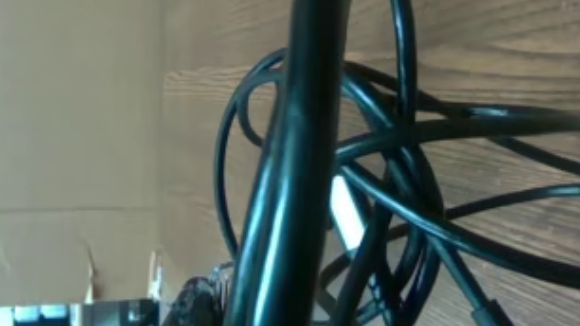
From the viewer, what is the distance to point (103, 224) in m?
0.999

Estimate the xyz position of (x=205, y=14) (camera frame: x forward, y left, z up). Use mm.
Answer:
(768, 109, 190)

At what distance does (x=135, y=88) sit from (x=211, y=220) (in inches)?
13.96

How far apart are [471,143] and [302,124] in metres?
0.268

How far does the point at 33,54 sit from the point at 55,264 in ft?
1.095

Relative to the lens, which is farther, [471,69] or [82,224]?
[82,224]

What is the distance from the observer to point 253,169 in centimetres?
60.4

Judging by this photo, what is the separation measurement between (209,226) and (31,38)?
0.437 metres

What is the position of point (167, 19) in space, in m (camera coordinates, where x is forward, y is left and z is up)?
(0.968, 0.199, 0.231)

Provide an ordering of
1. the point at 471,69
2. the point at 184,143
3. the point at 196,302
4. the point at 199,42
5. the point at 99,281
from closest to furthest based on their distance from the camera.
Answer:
the point at 196,302 → the point at 471,69 → the point at 199,42 → the point at 184,143 → the point at 99,281

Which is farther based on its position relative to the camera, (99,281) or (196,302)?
(99,281)

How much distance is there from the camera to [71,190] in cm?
97.0

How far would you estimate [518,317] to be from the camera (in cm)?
29.6

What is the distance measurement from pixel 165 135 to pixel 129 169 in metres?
0.090

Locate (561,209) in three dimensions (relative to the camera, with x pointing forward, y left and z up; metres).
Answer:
(0.270, -0.114, -0.019)

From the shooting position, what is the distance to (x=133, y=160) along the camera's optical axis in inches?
39.61

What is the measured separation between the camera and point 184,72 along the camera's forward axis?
0.860 metres

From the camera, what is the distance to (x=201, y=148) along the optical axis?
785 millimetres

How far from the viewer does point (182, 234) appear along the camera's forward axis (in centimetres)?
86.9

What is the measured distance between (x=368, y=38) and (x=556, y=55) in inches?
6.16

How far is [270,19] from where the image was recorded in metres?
0.568

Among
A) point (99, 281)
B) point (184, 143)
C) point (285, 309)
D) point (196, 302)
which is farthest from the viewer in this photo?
point (99, 281)

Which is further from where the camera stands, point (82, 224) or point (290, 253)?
point (82, 224)
